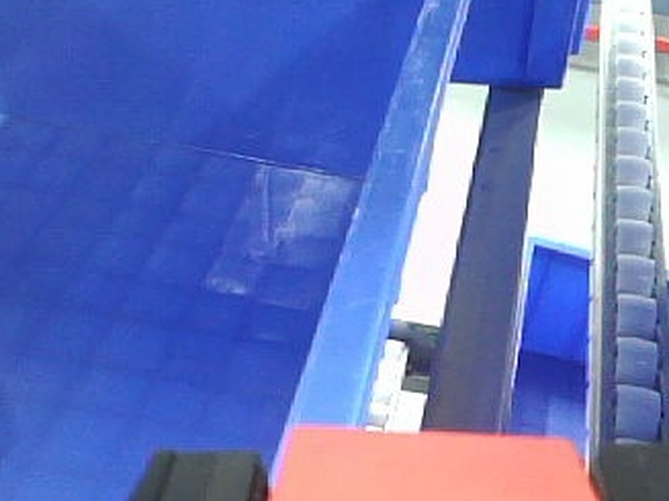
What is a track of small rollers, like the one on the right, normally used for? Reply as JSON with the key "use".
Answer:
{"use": "letting boxes or bins slide along easily"}
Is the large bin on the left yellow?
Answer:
No, it is blue.
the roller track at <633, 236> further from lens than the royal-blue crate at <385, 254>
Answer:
yes
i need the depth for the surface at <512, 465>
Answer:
102mm
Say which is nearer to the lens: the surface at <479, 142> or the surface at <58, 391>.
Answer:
the surface at <58, 391>
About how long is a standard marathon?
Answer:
About 42 kilometres
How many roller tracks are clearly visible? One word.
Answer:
One
